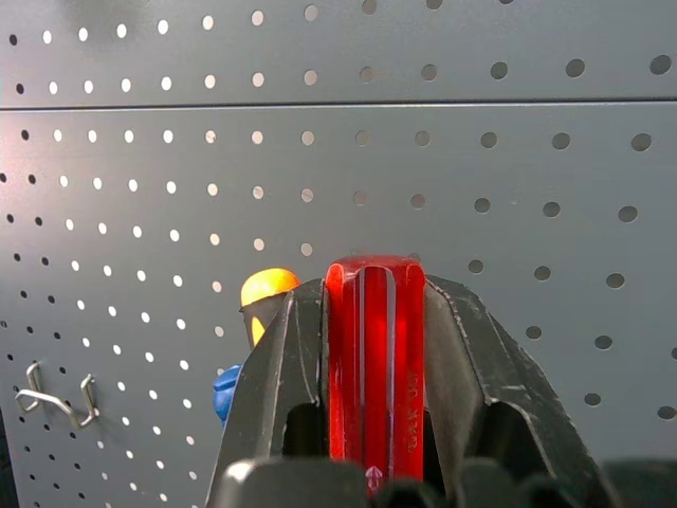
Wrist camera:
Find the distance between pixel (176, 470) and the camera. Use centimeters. 24.5 cm
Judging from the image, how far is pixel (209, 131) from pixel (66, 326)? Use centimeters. 15.6 cm
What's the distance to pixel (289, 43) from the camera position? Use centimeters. 16.9 cm
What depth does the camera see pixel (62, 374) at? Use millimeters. 260 mm
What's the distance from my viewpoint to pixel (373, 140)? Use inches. 6.6 in
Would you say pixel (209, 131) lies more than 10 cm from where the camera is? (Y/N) Y
